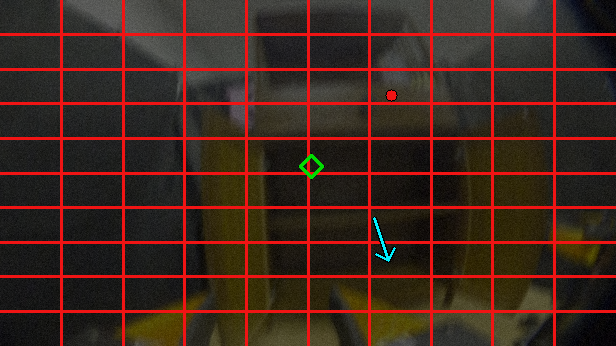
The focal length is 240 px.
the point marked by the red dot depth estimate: 0.606 m
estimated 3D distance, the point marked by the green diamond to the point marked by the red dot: 0.429 m
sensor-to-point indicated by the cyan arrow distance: 0.907 m
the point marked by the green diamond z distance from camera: 0.904 m
